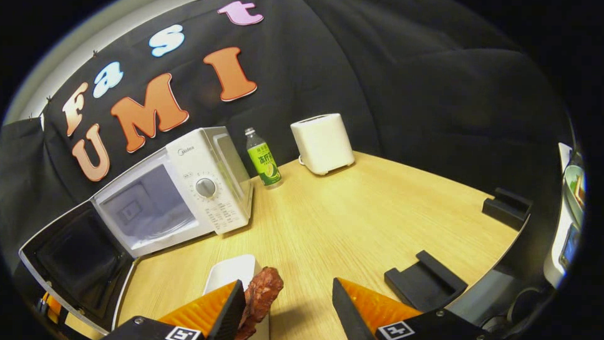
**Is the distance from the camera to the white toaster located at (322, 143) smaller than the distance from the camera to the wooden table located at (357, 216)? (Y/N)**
N.

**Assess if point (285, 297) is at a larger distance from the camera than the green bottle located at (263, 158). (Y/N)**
N.

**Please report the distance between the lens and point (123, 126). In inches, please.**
24.9

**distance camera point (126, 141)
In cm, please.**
65.5

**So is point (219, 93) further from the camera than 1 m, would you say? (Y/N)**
N.

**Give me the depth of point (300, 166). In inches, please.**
27.9

